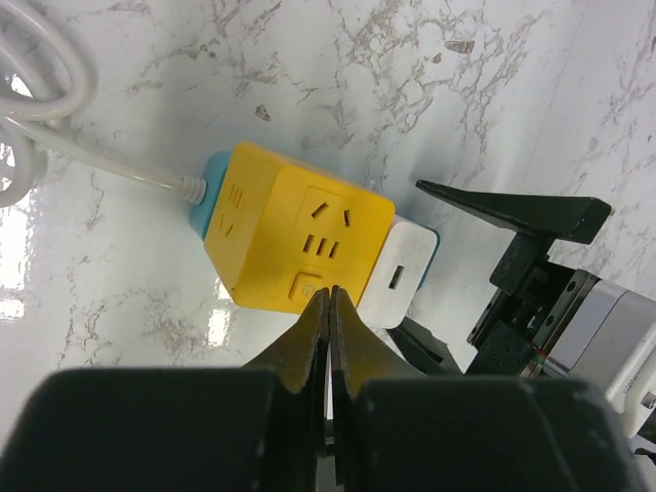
Looking at this photo, what's the depth of the point at (134, 49)?
Around 189 mm.

Looking at this photo, what's the depth of the point at (21, 332)?
Around 204 mm.

Looking at this photo, what's the depth of the point at (25, 378)?
Around 212 mm.

Looking at this photo, what's the depth of the point at (431, 113)?
Around 279 mm.

Looking at this photo, what's the depth of the point at (346, 212)?
Around 165 mm.

Looking at this photo, what's the depth of the point at (224, 177)?
Around 194 mm.

I'd like the distance from the camera to the point at (515, 33).
I'd estimate 292 mm.

